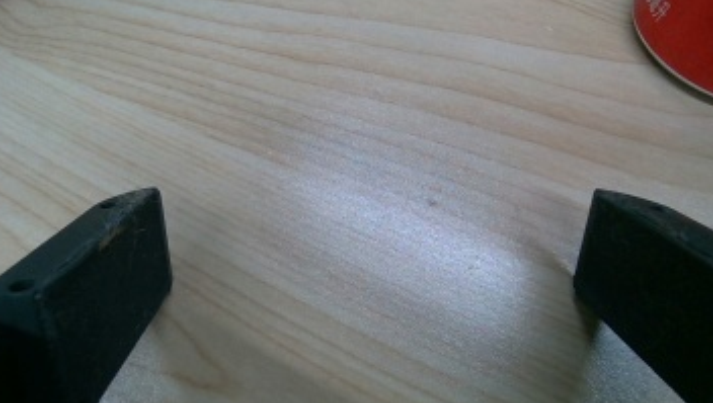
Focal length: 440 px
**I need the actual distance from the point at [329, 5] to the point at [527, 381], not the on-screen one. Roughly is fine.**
11 cm.

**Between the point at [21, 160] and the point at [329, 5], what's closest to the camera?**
The point at [21, 160].

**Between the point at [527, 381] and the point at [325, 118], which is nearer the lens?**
The point at [527, 381].

